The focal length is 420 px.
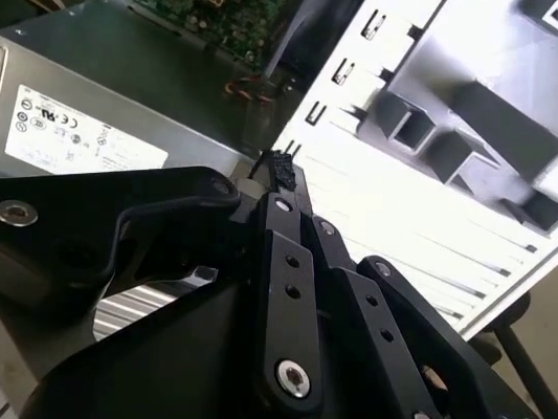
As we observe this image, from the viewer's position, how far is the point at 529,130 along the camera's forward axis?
0.273 metres

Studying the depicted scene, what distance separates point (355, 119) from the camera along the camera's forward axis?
14.60 inches

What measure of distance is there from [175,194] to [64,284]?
0.122ft

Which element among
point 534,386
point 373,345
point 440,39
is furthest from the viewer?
point 534,386

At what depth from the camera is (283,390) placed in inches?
2.42

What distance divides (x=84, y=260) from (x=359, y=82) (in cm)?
32.3

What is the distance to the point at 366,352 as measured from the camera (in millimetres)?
78

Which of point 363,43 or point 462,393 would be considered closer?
point 462,393

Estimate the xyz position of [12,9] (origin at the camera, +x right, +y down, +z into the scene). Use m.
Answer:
(-0.211, -0.157, 0.311)

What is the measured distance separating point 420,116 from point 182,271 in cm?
29.8

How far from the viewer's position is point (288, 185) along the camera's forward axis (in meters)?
0.139

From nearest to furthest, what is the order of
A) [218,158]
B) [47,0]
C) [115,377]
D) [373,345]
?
[115,377]
[373,345]
[218,158]
[47,0]

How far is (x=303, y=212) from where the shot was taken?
12.9cm

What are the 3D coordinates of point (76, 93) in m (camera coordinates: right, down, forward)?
(-0.100, -0.057, 0.198)

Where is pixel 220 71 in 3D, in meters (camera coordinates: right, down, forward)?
(-0.044, -0.103, 0.305)

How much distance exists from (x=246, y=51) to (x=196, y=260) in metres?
0.257

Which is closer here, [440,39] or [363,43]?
[363,43]

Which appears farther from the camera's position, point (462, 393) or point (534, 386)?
point (534, 386)

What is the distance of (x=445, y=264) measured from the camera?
0.472m

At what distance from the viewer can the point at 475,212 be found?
1.419ft

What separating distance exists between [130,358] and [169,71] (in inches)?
8.89

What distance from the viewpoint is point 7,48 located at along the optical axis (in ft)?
0.607

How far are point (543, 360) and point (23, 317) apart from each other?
2.326 meters
